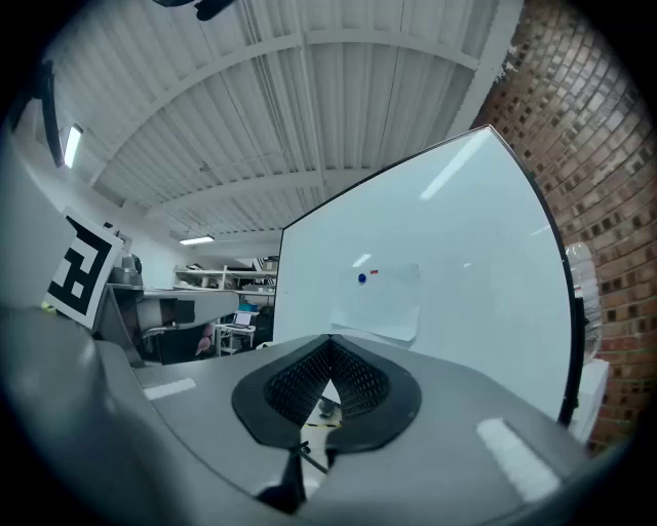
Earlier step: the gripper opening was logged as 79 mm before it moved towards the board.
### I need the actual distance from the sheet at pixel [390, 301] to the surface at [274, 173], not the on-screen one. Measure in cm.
It's about 224.3 cm.

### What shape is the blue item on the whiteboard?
Round

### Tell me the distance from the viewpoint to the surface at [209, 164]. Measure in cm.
That's 162.9 cm.

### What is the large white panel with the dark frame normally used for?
Writing and drawing with markers

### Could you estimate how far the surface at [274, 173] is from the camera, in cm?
Approximately 194.3 cm.

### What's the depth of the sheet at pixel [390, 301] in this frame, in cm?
Close to 41.9 cm.

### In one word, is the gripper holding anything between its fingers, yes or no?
No

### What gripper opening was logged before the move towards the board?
The logged gripper opening was 79 mm.

